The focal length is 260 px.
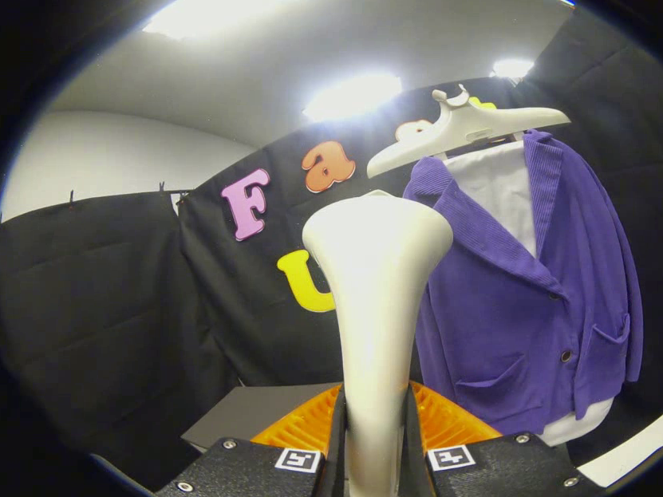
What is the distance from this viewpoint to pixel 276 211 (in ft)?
3.555

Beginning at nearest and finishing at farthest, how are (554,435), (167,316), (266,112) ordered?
(554,435) < (167,316) < (266,112)

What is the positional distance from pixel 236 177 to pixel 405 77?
2807mm

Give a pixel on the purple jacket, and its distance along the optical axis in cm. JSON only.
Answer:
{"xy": [533, 309], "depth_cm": 28.0}

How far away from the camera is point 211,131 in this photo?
2361 millimetres

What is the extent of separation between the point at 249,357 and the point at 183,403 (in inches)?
16.83

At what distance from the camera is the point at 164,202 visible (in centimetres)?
119.4

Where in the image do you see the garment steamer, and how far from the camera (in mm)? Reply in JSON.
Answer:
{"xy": [376, 293], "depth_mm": 125}

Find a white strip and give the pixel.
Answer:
(639,446)

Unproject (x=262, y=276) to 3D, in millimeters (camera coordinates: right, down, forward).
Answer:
(-298, 130, 1081)

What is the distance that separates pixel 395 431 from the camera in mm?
97

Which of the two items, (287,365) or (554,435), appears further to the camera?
(287,365)

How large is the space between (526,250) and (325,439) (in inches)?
13.63

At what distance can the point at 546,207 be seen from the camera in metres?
0.264

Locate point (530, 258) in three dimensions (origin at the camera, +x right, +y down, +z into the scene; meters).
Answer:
(0.262, 0.009, 0.274)

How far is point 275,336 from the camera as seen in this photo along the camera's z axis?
3.449 feet

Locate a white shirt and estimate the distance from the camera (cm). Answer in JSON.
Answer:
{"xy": [496, 186], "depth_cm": 31.9}

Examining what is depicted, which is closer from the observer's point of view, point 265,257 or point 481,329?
point 481,329

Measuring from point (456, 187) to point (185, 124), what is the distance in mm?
2679

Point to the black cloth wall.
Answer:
(117, 309)

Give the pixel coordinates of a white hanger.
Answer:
(469,130)

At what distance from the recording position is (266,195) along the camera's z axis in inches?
43.23

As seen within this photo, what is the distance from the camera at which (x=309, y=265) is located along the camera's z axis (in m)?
1.041
